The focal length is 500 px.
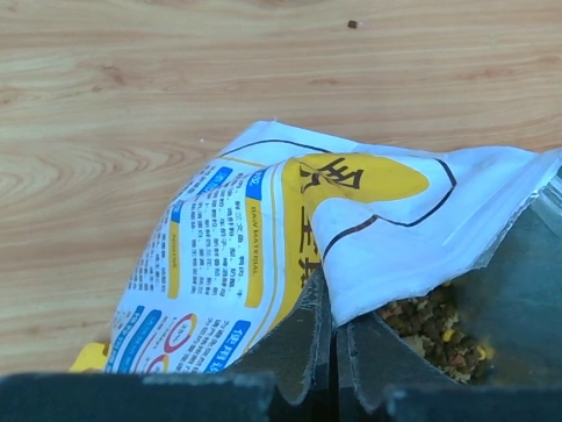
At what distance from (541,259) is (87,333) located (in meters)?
0.341

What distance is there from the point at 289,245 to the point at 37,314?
33.0 centimetres

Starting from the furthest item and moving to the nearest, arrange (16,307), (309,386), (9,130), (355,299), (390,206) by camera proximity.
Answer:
1. (9,130)
2. (16,307)
3. (390,206)
4. (355,299)
5. (309,386)

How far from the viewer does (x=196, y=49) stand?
18.23 inches

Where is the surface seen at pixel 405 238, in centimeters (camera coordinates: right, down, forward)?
(3.2, 0.7, 12.6)

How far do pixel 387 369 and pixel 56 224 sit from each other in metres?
0.398

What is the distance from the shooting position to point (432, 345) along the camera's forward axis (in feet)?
0.911

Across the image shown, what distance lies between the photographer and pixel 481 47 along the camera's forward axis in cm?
45.5

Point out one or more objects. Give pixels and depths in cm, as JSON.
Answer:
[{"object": "bag", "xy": [245, 231], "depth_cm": 16.0}]

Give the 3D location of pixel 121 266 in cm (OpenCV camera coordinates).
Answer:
(-12.6, 4.5, 41.7)

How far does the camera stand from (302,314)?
112 millimetres

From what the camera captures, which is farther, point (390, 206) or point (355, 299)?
point (390, 206)

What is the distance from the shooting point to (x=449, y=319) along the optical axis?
279 millimetres

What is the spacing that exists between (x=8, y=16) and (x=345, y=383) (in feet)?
1.681

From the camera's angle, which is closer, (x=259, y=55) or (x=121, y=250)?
(x=121, y=250)

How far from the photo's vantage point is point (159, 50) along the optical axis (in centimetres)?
46.4

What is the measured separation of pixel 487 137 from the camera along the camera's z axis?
0.433 metres

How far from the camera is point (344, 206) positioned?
138 mm
